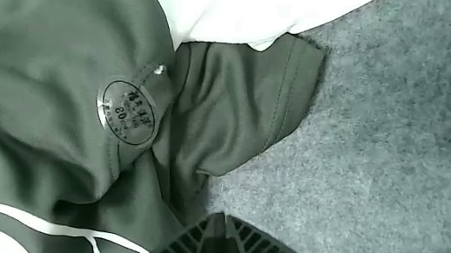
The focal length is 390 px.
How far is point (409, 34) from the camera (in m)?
0.210
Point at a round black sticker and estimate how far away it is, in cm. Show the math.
Location: (125, 111)
Opposite edges: (104, 91), (153, 135)
Apparent size = √((153 − 104)² + (135 − 91)²) = 66 px
True size ≈ 3.0 cm
Distance = focal length × true size / apparent size = 390 × 3.0 / 66 = 17.7 cm
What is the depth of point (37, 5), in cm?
17.6
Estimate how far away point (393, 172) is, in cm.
21.7
